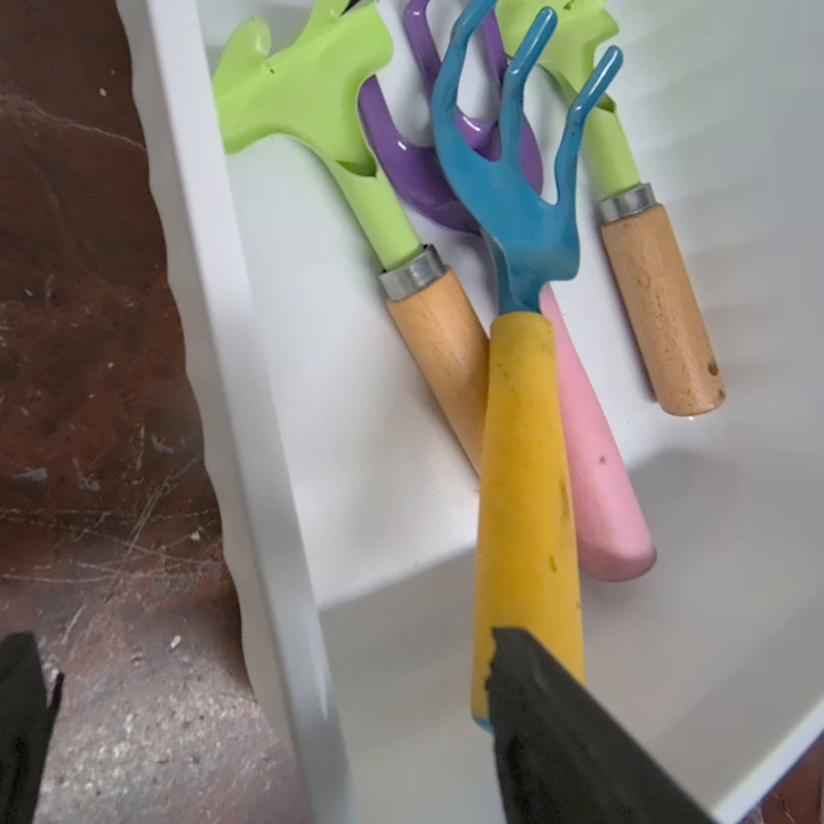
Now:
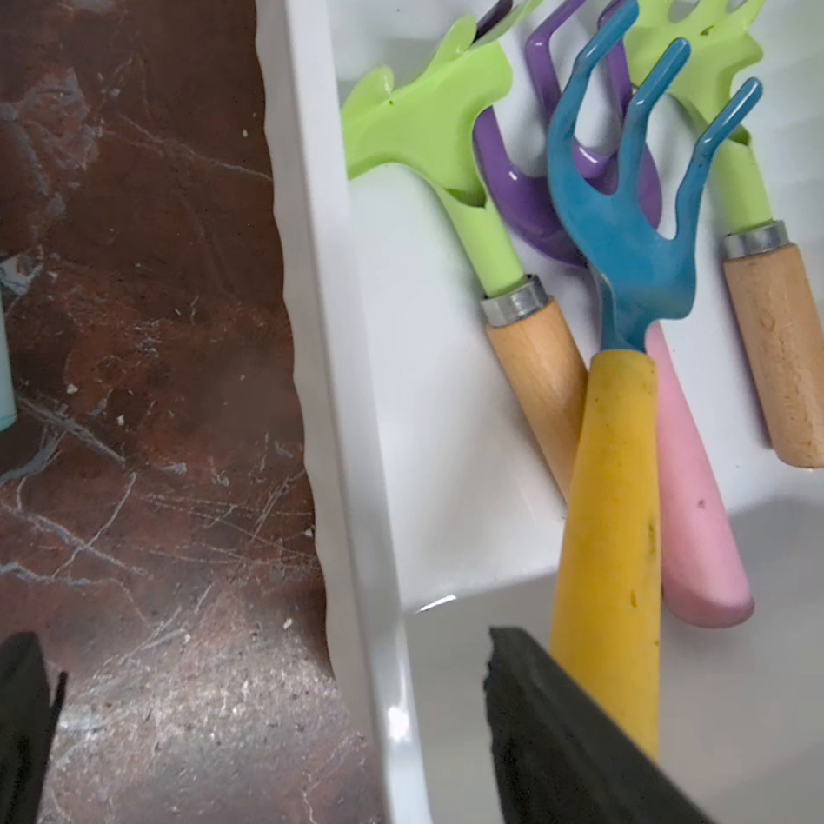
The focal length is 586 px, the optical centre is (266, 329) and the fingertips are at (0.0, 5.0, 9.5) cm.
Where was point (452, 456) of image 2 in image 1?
[362, 439]
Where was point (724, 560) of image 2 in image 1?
[627, 513]
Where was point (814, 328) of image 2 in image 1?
[684, 282]
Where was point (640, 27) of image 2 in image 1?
out of view
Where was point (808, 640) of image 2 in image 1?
[706, 580]
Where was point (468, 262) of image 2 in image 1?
[363, 234]
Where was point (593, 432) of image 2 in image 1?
[499, 398]
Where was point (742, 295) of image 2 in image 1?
[619, 256]
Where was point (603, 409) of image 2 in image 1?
[507, 374]
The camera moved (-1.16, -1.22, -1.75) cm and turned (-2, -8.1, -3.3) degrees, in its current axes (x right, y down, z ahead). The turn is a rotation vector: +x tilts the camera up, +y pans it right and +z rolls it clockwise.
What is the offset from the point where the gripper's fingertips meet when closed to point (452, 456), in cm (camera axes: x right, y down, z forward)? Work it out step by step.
In image 1: (362, 439)
Lens distortion: small
With the camera's turn undone = (362, 439) rotated by (2, 8.1, 3.3) degrees = (443, 429)
Disparity in y = 429 − 456 = -27 px
Pixels from centre = 429 − 329 = 100 px
Depth = (focal length × move down − pixels from centre × move ahead) / disparity = (586 × (-1.22) − 100 × (-1.75)) / (-27) = (-714.92 − (-175)) / (-27) = -539.92 / (-27) = 20.0 cm
Right of the camera ≈ 6.4 cm
Down from the camera ≈ 4.1 cm
From the fingertips = (right, down, depth) − fingertips = (6.4, 4.1, 20.0) − (0.0, 5.0, 9.5) = (6.4, -0.9, 10.5) cm
If I closed now, would that point be between the fingertips? no
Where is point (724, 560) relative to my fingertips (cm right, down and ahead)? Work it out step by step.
In image 1: (627, 513)
Lens distortion: small, but non-square pixels can throw off triangulation
Depth ≈ 19.7 cm
Right of the camera ≈ 15.5 cm
Down from the camera ≈ 7.3 cm
From the fingertips = (right, down, depth) − fingertips = (15.5, 7.3, 19.7) − (0.0, 5.0, 9.5) = (15.5, 2.3, 10.2) cm
If I closed now, would that point be between the fingertips? no
